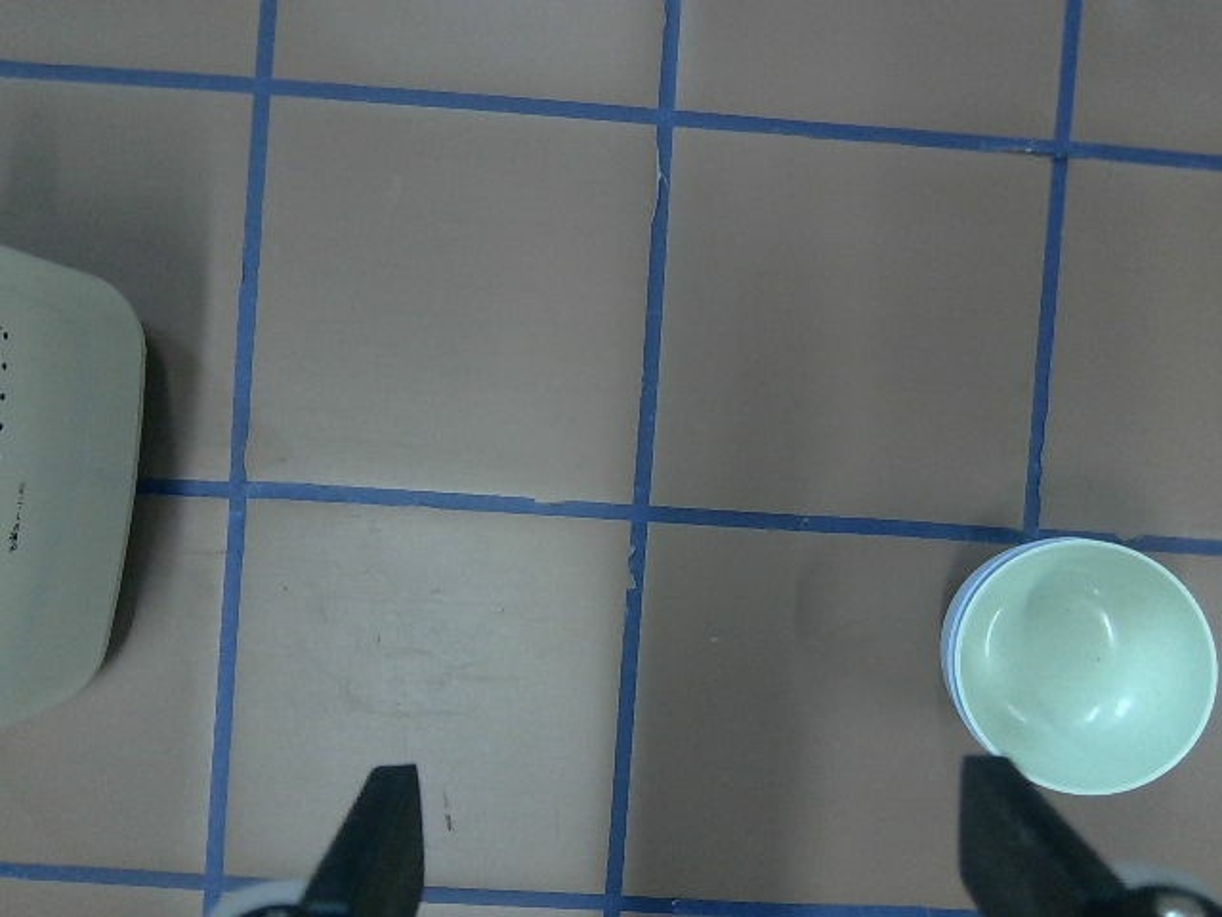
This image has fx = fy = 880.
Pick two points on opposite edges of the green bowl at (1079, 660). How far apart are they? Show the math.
Actual span ≈ 13.8 cm
Edges: (1078, 539), (1078, 793)
Span in pixels = 793 − 539 = 254 px
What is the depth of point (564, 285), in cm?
52.8
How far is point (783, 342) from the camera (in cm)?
53.8
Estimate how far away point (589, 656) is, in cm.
53.2
